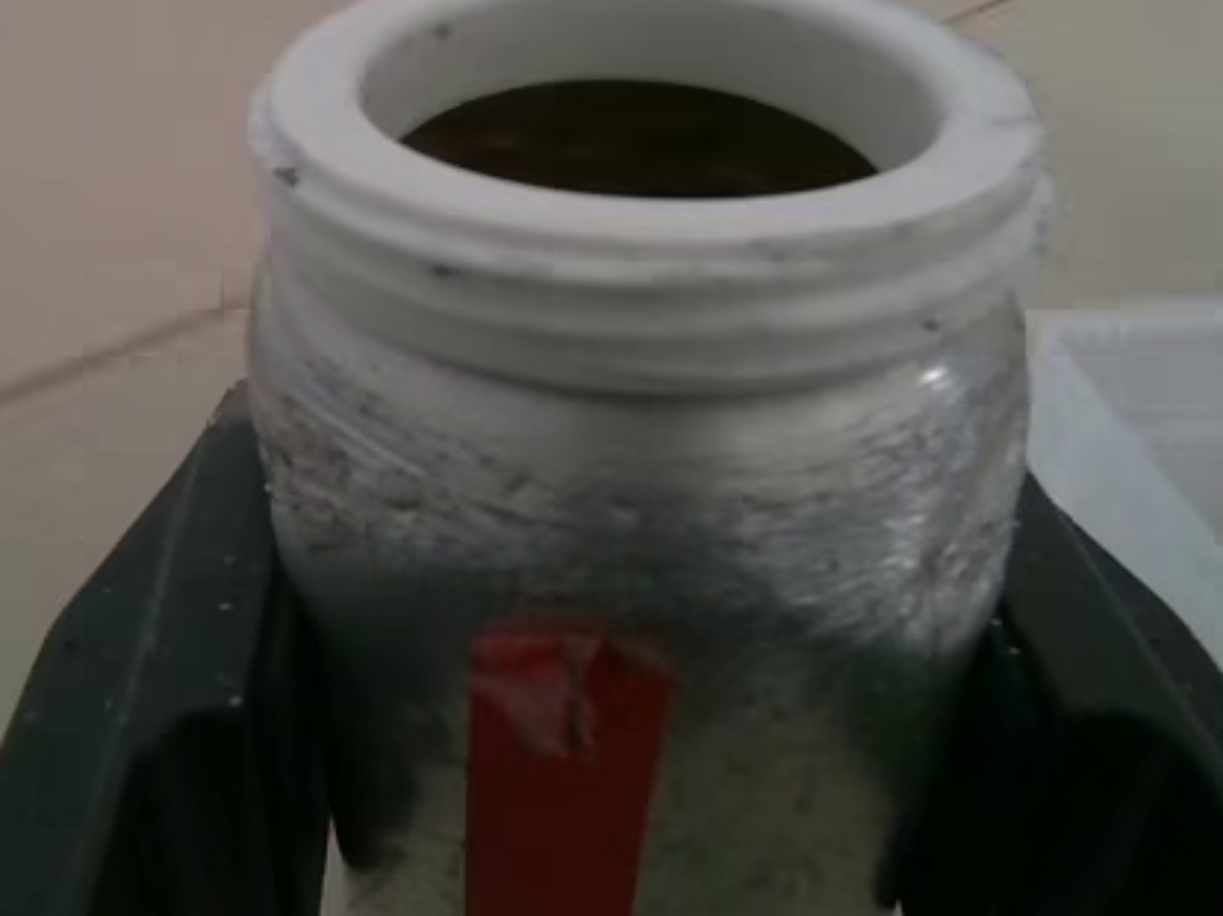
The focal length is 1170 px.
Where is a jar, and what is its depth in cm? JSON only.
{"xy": [685, 425], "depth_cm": 5.3}
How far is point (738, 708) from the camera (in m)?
0.06
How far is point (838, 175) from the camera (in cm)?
7.0
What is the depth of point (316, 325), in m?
0.06
